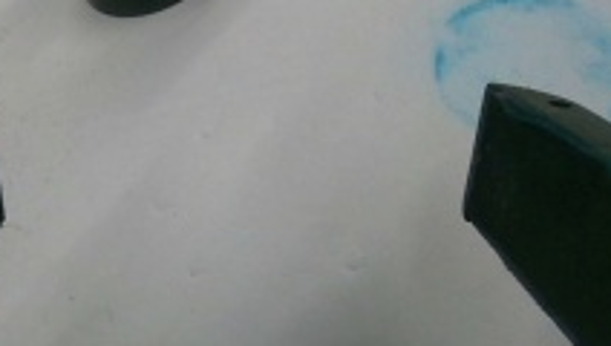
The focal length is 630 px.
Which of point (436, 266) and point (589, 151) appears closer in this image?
point (589, 151)

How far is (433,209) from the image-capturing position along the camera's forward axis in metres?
0.145

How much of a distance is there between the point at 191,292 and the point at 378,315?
0.042 meters

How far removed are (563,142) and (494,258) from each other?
0.053 meters

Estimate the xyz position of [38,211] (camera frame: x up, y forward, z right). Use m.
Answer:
(-0.011, 0.161, -0.072)

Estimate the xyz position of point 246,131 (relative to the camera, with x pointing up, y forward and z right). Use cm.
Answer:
(1.1, 16.5, -1.6)

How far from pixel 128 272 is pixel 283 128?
0.177 feet

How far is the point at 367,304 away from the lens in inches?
5.33

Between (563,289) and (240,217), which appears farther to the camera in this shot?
(240,217)

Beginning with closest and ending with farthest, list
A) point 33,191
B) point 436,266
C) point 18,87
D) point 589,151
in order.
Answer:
point 589,151, point 436,266, point 33,191, point 18,87

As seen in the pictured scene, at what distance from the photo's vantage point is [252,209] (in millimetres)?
152

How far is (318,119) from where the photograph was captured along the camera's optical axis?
0.164 meters

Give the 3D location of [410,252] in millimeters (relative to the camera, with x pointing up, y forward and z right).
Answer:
(-17, 140, 22)

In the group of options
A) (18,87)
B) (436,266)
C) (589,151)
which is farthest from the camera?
(18,87)

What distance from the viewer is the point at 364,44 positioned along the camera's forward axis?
175 mm

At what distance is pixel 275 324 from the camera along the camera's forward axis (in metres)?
0.136

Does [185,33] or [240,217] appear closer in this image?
[240,217]

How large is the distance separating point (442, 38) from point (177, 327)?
10.1 centimetres

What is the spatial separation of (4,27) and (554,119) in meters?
0.187

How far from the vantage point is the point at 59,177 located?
16.7 centimetres

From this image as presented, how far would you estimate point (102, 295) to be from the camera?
145 millimetres

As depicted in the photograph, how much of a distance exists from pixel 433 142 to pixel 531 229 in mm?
60

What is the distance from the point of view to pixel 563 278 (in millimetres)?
91
